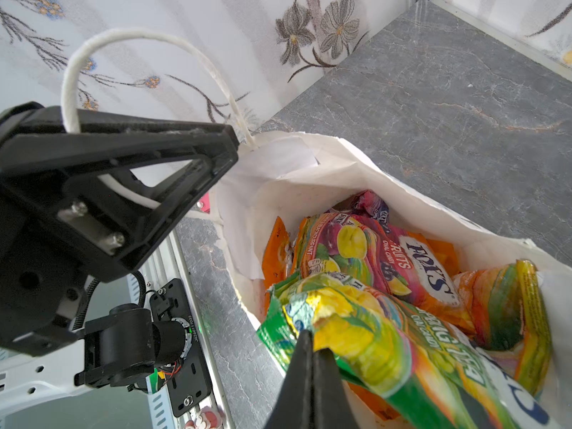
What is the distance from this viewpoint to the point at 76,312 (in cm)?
12.0

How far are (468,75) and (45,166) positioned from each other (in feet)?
1.780

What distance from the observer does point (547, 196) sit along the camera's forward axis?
0.296m

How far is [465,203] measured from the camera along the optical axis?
13.20 inches

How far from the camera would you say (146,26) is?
0.378 metres

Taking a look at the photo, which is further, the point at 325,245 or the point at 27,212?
the point at 325,245

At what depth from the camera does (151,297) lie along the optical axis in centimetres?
49.9

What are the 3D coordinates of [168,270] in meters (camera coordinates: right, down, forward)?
(-0.231, 0.105, 0.520)

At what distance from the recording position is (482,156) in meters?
0.343

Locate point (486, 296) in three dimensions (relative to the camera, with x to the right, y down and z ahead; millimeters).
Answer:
(146, 56, 163)

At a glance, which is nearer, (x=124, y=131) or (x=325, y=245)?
(x=124, y=131)

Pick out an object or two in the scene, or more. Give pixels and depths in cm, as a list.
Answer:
- green packet (386, 353): 8.5 cm

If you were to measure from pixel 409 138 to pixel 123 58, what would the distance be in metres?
0.476

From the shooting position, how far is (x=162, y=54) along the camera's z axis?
413mm

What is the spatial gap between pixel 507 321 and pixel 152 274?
22.23 inches

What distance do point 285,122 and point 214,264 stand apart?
12.14 inches

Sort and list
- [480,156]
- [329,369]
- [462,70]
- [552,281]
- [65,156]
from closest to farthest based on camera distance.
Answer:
1. [329,369]
2. [65,156]
3. [552,281]
4. [480,156]
5. [462,70]

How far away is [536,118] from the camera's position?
1.069 ft
